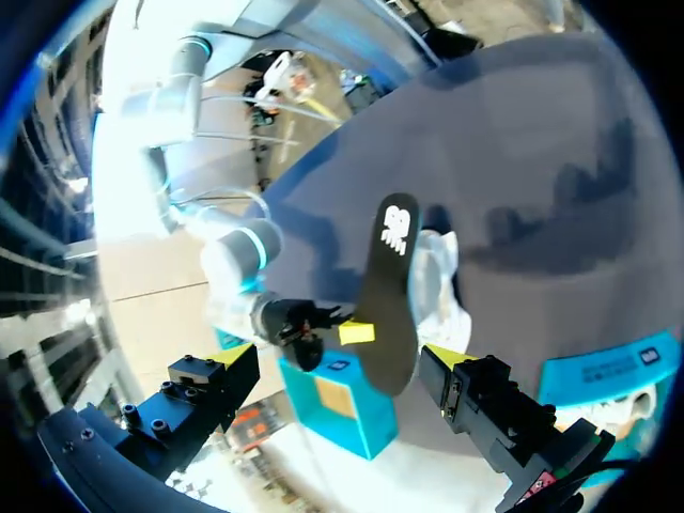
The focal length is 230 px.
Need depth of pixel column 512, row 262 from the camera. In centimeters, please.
31.7 cm
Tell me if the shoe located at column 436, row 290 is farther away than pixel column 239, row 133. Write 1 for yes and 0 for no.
0
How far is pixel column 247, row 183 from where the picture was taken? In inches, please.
89.1 in
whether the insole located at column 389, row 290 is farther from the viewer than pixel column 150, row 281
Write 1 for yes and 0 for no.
0
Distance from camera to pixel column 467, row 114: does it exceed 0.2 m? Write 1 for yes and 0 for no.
1
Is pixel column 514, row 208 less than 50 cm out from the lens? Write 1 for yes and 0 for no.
1
